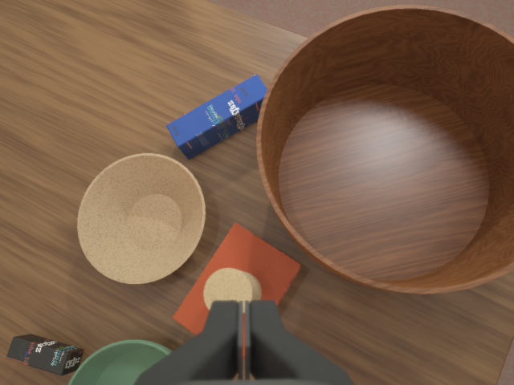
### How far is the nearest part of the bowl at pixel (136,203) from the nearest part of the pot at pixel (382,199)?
5.4cm

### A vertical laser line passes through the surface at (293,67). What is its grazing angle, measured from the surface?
1 degree

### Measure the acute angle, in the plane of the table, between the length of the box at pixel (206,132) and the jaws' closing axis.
29 degrees

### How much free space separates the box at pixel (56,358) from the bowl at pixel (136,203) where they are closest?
6.7cm

